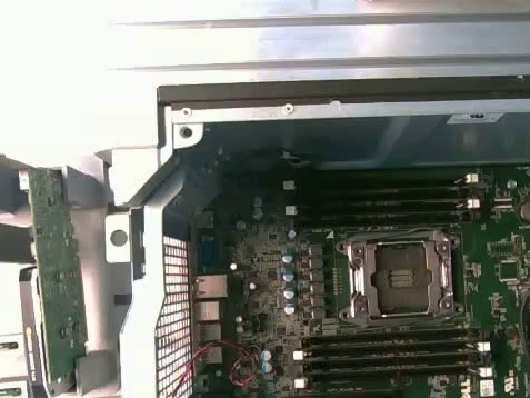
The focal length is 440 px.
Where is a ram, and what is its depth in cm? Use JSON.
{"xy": [58, 276], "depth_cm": 31.3}
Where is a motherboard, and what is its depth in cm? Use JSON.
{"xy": [508, 271], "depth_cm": 36.7}
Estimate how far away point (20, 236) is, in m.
0.35
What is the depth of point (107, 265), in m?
0.37
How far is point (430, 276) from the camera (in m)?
0.36
